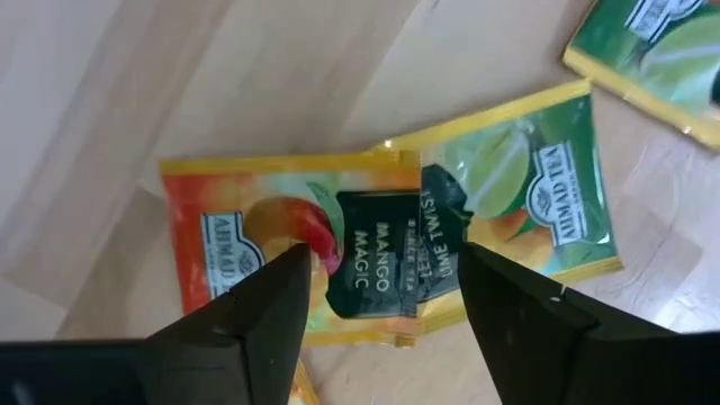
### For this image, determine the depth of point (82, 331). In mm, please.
116 millimetres.

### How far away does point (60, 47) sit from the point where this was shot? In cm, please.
10.0 centimetres.

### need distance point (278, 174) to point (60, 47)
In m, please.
0.069 metres.

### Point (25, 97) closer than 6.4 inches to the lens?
Yes.

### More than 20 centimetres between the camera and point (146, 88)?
No.

